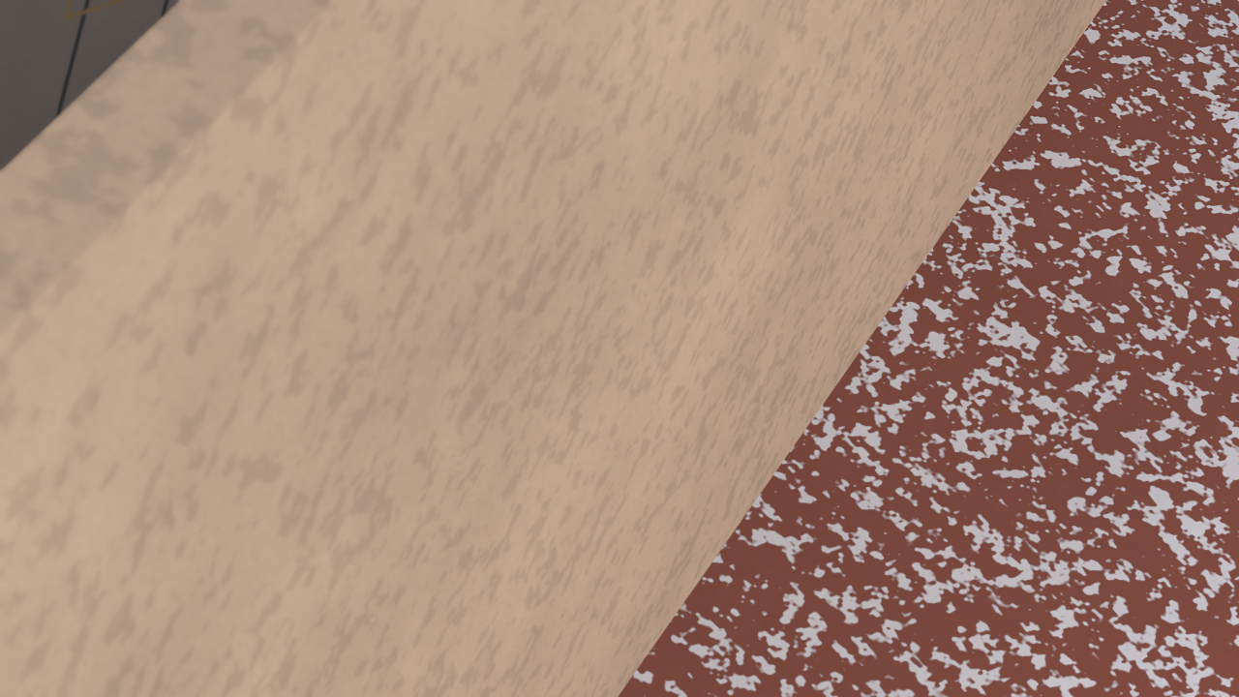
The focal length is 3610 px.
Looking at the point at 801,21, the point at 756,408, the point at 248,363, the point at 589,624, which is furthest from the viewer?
the point at 756,408

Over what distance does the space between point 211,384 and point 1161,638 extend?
28.4 centimetres

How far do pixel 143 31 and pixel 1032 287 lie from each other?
0.749 feet

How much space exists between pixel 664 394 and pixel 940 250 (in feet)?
0.505

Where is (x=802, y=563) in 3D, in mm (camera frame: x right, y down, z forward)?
(28, 33, 560)

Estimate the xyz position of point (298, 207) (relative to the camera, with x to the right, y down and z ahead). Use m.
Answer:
(-0.027, -0.012, 0.307)

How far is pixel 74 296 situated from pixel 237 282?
3.3cm

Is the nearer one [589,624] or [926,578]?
[589,624]

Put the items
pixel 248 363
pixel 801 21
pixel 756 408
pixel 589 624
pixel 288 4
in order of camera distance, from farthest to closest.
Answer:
pixel 756 408 → pixel 589 624 → pixel 801 21 → pixel 248 363 → pixel 288 4

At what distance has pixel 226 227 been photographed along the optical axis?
0.293 m

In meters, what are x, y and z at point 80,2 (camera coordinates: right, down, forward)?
(-0.062, -0.040, 0.413)

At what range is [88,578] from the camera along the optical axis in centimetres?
30.0

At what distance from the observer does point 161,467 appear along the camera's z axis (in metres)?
0.304

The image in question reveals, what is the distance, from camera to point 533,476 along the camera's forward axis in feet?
1.401

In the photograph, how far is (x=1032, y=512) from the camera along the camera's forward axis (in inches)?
22.68

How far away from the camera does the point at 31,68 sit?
1.360 ft

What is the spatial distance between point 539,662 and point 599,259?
0.083 meters

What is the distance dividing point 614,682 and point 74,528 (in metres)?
0.243

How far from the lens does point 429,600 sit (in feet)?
1.336

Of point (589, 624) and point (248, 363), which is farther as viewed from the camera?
point (589, 624)

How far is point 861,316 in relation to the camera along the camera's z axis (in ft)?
1.911

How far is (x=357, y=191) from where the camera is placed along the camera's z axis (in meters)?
0.320

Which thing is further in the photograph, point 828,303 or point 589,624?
point 828,303
